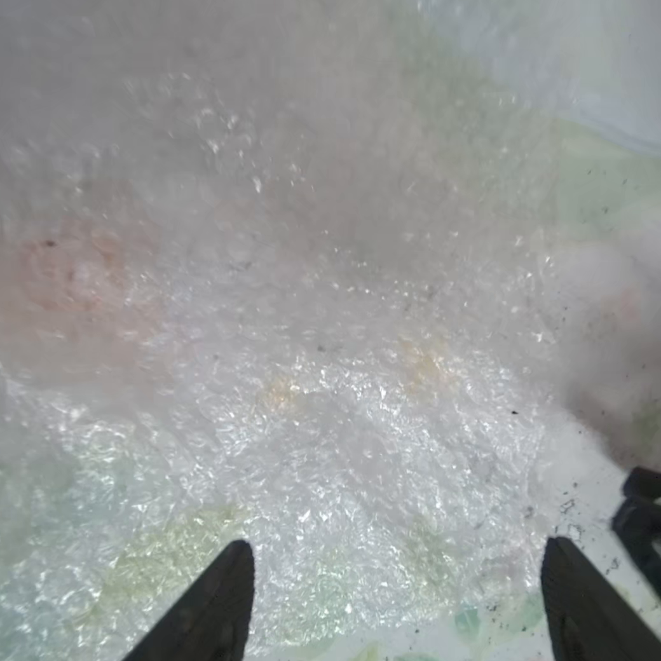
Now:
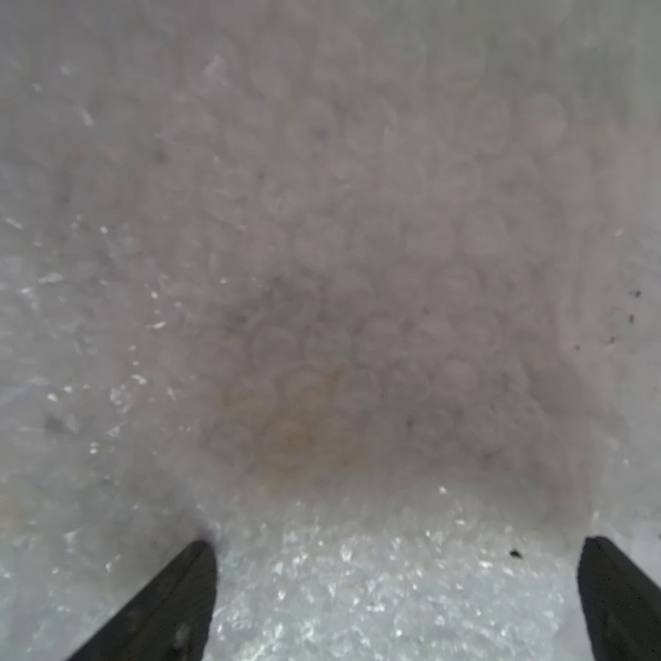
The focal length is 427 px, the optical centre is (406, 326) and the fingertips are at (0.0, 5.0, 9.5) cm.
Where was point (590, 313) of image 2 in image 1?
[547, 315]
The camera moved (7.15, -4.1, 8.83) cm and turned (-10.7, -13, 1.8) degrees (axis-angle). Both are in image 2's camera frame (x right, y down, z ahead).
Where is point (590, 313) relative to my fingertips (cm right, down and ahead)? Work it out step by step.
In image 1: (547, 315)
Lens distortion: small
With the camera's turn undone = (547, 315) rotated by (10.7, 13, -1.8) degrees = (669, 221)
Shift in y = 221 - 313 = -92 px
Pixels from centre = 221 - 326 = -105 px
Depth = (focal length × move down - pixels from centre × move ahead) / shift = (427 × (-4.1) - (-105) × 8.83) / (-92) = (-1750.7 - (-927.15)) / (-92) = -823.55 / (-92) = 9.0 cm
Right of the camera = (x - centre x) × depth / focal length = (590 - 406) × 9.0 / 427 = 3.9 cm
Down from the camera = (y - centre y) × depth / focal length = (313 - 326) × 9.0 / 427 = -0.3 cm
Offset = (right, down, depth) - fingertips = (3.9, -0.3, 9.0) - (0.0, 5.0, 9.5) = (3.9, -5.3, -0.5) cm
Between the fingers? no
